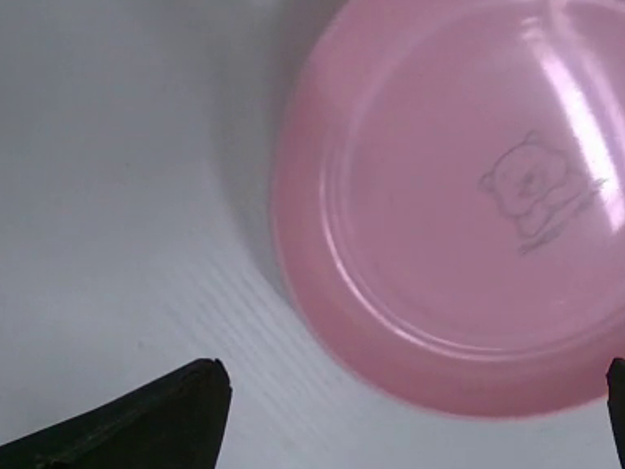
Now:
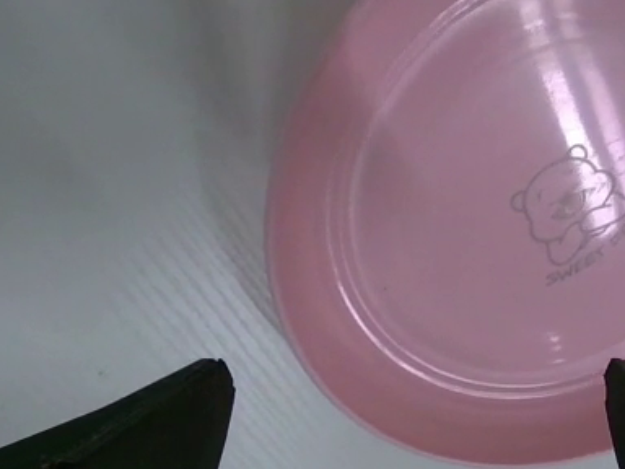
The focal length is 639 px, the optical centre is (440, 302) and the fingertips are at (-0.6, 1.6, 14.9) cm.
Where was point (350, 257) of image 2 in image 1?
[346, 238]
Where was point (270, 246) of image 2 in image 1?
[275, 232]
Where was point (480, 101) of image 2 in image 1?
[450, 99]
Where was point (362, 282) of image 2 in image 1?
[357, 259]
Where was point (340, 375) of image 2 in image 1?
[343, 340]
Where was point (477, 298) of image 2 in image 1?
[459, 270]
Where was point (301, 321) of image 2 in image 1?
[306, 293]
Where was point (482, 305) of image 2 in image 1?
[464, 275]
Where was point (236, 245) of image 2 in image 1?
[249, 230]
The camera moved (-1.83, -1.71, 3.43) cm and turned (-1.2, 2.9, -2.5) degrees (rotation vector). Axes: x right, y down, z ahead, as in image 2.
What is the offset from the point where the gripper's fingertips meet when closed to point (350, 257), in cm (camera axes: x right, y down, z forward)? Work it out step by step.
Same point in image 1: (346, 238)
Lens distortion: small
Without the rotation = (346, 238) rotated by (1.2, -2.9, 2.5) degrees = (316, 219)
Shift in y = 219 - 257 = -38 px
Pixels from centre = 219 - 302 = -83 px
Depth = (focal length * move down - pixels from centre * move ahead) / shift = (639 * (-1.71) - (-83) * 3.43) / (-38) = (-1092.69 - (-284.69)) / (-38) = -808 / (-38) = 21.3 cm
Right of the camera = (x - centre x) * depth / focal length = (350 - 440) * 21.3 / 639 = -3.0 cm
Down from the camera = (y - centre y) * depth / focal length = (257 - 302) * 21.3 / 639 = -1.5 cm
From the fingertips = (right, down, depth) - fingertips = (-3.0, -1.5, 21.3) - (-0.6, 1.6, 14.9) = (-2.4, -3.1, 6.4) cm
Between the fingers? no
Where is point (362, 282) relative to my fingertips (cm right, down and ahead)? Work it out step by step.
Same point in image 1: (357, 259)
Lens distortion: small
Without the rotation = (357, 259) rotated by (1.2, -2.9, 2.5) degrees = (326, 241)
Shift in y = 241 - 282 = -41 px
Pixels from centre = 241 - 302 = -61 px
Depth = (focal length * move down - pixels from centre * move ahead) / shift = (639 * (-1.71) - (-61) * 3.43) / (-41) = (-1092.69 - (-209.23)) / (-41) = -883.46 / (-41) = 21.5 cm
Right of the camera = (x - centre x) * depth / focal length = (362 - 440) * 21.5 / 639 = -2.6 cm
Down from the camera = (y - centre y) * depth / focal length = (282 - 302) * 21.5 / 639 = -0.7 cm
From the fingertips = (right, down, depth) - fingertips = (-2.6, -0.7, 21.5) - (-0.6, 1.6, 14.9) = (-2.0, -2.3, 6.6) cm
Between the fingers? no
